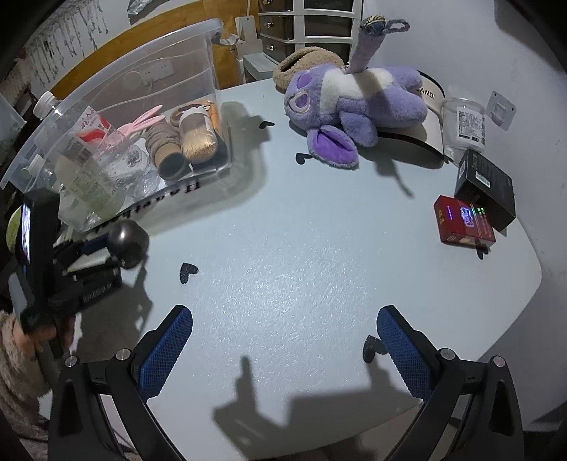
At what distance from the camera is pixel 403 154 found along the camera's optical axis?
292 millimetres

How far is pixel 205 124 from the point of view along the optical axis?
10.08 inches

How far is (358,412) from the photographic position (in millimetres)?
136

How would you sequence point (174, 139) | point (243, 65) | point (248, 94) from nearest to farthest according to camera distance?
1. point (174, 139)
2. point (248, 94)
3. point (243, 65)

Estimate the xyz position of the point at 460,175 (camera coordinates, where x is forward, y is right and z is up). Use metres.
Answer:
(0.241, 0.264, 0.088)

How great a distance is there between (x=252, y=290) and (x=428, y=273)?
18.7cm

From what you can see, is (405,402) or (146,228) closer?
(405,402)

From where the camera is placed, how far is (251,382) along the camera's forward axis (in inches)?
6.35

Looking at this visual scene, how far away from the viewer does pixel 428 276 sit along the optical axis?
0.638 ft

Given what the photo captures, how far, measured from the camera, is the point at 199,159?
0.264 metres

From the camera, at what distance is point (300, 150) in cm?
30.6

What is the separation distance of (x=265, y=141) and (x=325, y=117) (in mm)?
102

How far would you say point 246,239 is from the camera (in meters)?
0.238

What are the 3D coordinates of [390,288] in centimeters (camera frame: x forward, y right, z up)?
(19.4, 10.6, -5.7)

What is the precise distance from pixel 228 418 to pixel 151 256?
20.5 cm

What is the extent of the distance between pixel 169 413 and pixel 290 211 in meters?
0.265

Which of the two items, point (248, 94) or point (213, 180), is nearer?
point (213, 180)

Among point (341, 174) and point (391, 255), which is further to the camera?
point (341, 174)

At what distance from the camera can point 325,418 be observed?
137mm

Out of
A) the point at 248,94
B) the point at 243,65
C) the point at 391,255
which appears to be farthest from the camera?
the point at 243,65

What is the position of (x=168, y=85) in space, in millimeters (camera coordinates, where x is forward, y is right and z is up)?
(158, -111, 144)

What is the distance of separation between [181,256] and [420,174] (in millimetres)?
338

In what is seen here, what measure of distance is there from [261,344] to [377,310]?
0.375ft
